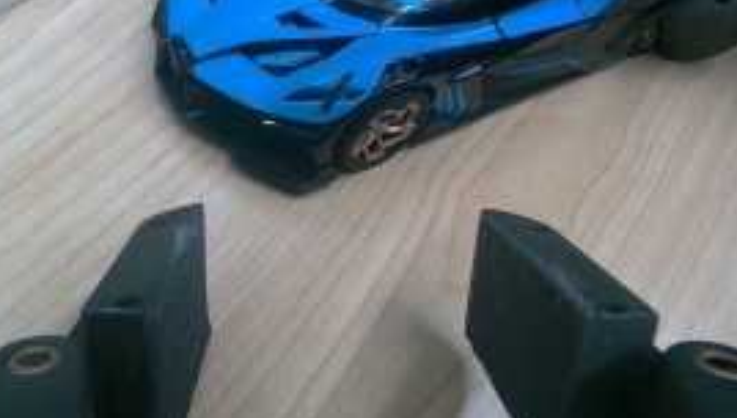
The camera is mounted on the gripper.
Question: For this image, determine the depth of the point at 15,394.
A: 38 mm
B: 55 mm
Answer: B

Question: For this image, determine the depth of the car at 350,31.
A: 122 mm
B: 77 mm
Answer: A

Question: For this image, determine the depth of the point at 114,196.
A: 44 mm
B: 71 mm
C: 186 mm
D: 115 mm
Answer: D

